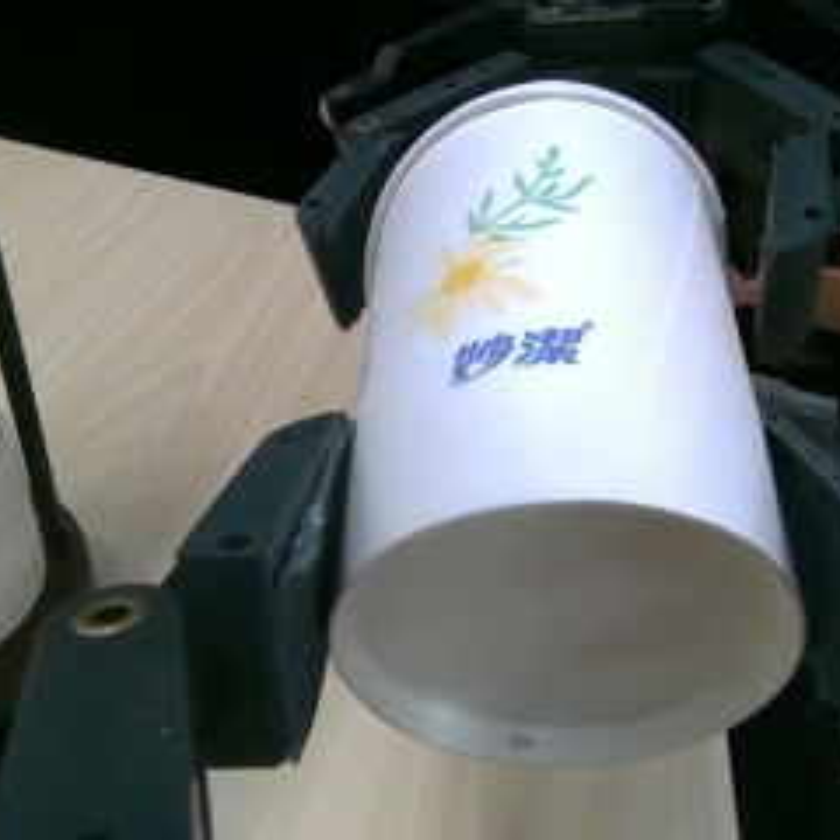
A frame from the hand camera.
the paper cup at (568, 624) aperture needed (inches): 1.8
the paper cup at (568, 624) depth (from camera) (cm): 8.0
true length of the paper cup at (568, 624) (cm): 8.9
